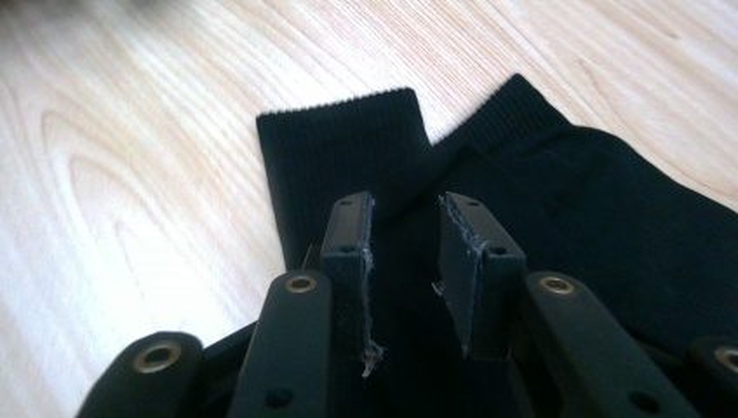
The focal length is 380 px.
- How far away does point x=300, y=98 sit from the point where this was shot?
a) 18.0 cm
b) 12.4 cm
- a
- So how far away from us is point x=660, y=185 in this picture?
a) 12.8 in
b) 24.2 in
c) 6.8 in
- c
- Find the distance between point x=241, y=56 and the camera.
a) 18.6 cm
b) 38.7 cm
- a
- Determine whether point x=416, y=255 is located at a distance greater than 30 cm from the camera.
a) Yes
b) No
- b
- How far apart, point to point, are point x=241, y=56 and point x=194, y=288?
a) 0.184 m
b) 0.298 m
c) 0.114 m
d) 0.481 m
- c
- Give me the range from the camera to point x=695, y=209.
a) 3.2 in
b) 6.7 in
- b
